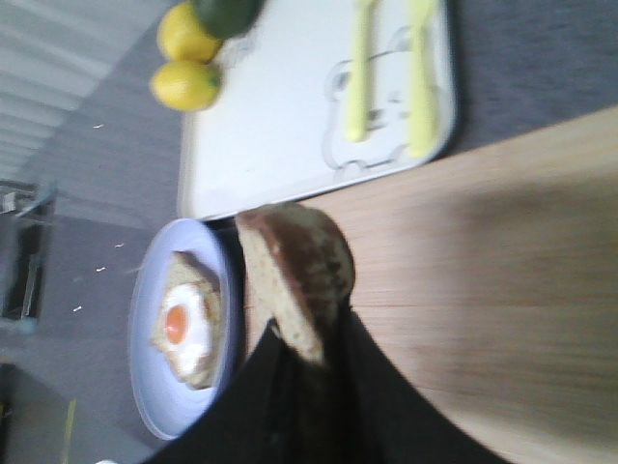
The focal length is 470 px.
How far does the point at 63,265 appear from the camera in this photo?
3.085 feet

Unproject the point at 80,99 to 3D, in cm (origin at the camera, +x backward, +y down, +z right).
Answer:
(-104.4, -26.5, -49.1)

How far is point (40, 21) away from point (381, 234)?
0.771 meters

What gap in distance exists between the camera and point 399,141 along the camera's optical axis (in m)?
0.332

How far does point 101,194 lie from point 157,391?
0.422 metres

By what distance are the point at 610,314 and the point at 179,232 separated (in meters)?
0.419

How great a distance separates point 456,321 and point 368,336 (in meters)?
0.176

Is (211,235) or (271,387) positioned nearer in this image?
(271,387)

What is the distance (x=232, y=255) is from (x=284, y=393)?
0.397 metres

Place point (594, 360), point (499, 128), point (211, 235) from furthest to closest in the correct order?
point (211, 235)
point (499, 128)
point (594, 360)

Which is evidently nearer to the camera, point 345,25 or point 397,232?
point 397,232

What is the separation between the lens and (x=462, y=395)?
249 mm

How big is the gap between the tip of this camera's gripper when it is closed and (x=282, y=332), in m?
0.021

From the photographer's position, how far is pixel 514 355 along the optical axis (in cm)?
23.2

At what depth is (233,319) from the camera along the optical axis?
16.83 inches

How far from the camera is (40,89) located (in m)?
1.040

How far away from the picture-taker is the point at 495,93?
28.5cm

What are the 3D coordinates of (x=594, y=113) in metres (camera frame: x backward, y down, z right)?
(-0.224, -0.050, 0.135)

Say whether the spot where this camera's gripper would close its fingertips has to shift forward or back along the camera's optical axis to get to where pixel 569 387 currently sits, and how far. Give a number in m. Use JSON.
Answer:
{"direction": "forward", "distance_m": 0.095}

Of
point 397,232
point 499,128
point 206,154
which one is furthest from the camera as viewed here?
point 206,154

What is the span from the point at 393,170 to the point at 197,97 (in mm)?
314

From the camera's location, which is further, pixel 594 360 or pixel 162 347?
pixel 162 347

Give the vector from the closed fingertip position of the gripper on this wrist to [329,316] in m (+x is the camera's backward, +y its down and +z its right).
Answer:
(0.021, -0.013, 0.002)

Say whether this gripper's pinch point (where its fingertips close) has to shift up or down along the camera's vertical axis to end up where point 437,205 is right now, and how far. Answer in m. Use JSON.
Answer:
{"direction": "up", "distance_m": 0.041}

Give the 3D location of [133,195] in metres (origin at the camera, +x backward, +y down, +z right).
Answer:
(-0.715, -0.038, -0.258)

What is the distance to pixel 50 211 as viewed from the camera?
1.088m

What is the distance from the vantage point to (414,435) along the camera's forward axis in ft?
0.219
